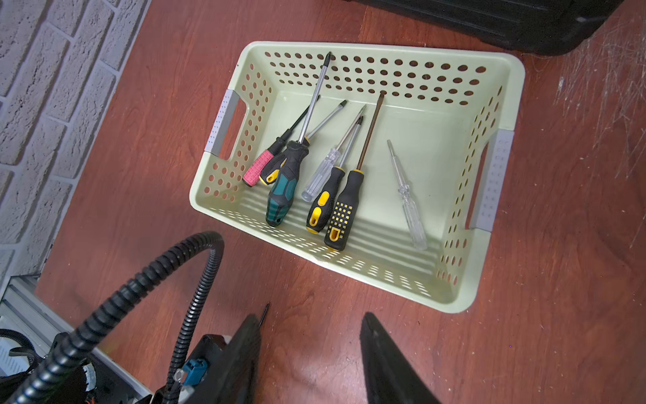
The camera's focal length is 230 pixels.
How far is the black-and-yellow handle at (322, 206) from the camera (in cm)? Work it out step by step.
Actual span ≈ 8.3 cm
Edges: (313, 232), (338, 167)
Span in the image = √((338 − 313)² + (232 − 167)²) = 70 px
Depth = focal length × actual span / span in the image = 230 × 8.3 / 70 = 27.3 cm
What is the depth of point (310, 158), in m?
0.318
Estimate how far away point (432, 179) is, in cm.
26.6
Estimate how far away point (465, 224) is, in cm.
19.8
